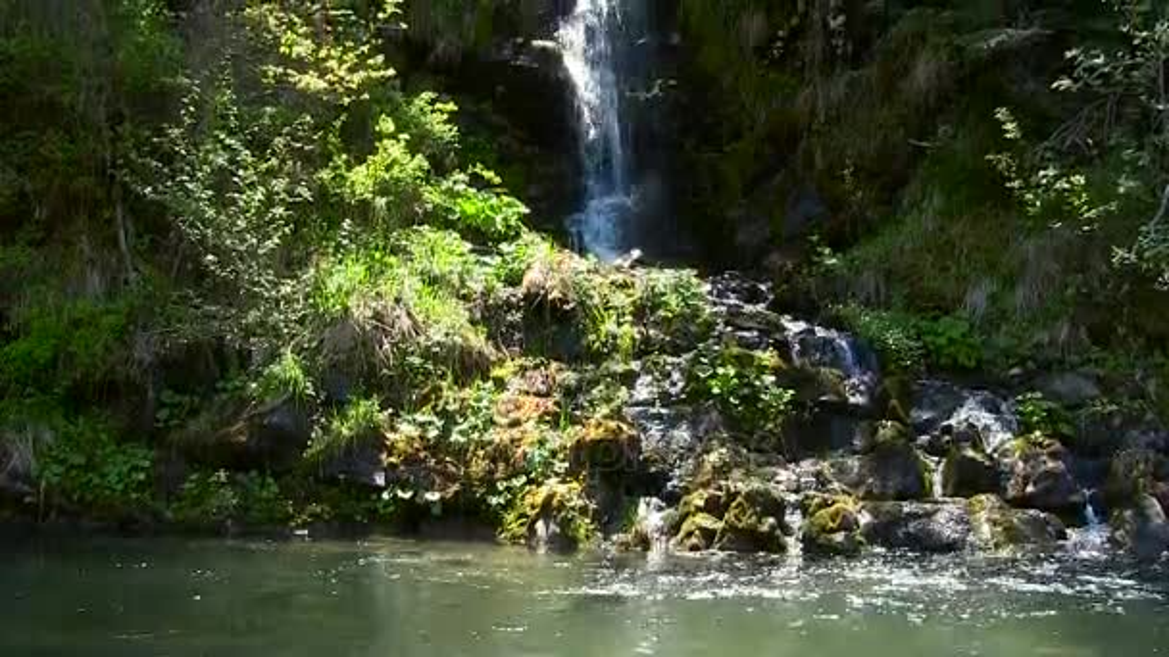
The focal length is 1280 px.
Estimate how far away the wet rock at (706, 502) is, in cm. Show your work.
Edge pixels: (680, 501), (728, 504)
Physical size ≈ 34.8 cm
Apparent size = √((728 − 680)² + (504 − 501)²) = 48 px
Depth = focal length × physical size / apparent size = 1280 × 34.8 / 48 = 928.0 cm
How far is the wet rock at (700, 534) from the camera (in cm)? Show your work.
Edge pixels: (673, 537), (717, 537)
Physical size ≈ 31.2 cm
Apparent size = 717 − 673 = 44 px
Depth = focal length × physical size / apparent size = 1280 × 31.2 / 44 = 907.6 cm
